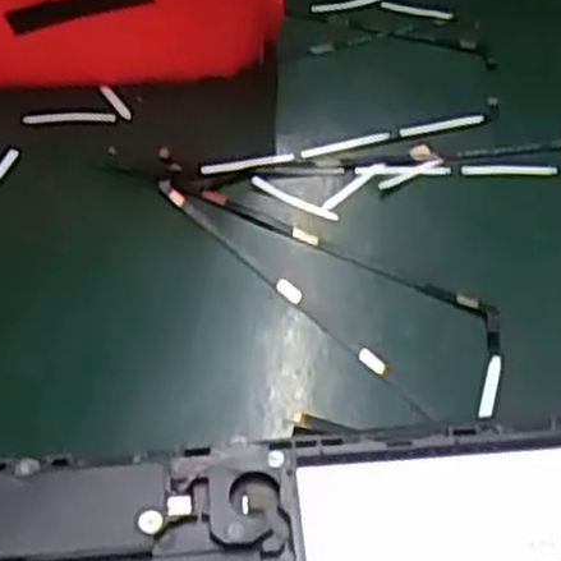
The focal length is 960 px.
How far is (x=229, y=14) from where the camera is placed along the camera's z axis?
33.2 cm

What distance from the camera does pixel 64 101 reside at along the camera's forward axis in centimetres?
35.0

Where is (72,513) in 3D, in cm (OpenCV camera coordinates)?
(-4.2, 4.7, 20.3)

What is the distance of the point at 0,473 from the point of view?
0.686ft

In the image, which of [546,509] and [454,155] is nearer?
[546,509]

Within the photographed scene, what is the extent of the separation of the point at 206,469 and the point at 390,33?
0.230 m

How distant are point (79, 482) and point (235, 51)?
0.186 metres

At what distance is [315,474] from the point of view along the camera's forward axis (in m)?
0.216

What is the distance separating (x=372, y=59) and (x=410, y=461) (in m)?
0.202

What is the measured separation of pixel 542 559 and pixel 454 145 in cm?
16.7

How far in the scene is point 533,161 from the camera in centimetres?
32.2

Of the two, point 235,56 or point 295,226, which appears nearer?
point 295,226

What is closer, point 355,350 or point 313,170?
point 355,350

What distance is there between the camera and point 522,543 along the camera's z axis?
0.204 metres

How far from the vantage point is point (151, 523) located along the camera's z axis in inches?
7.91

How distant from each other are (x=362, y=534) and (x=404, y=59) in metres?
0.221

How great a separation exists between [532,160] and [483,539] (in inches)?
6.15

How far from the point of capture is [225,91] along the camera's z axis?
0.353 m

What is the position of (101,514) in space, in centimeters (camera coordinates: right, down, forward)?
(-3.6, 4.7, 20.2)

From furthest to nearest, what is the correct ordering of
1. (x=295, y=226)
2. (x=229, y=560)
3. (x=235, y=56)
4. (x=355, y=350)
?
(x=235, y=56) > (x=295, y=226) > (x=355, y=350) > (x=229, y=560)

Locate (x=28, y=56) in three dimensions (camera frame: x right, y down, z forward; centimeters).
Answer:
(-9.1, -8.1, 34.4)

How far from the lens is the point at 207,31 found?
0.337 m

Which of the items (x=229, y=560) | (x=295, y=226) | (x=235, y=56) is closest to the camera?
(x=229, y=560)
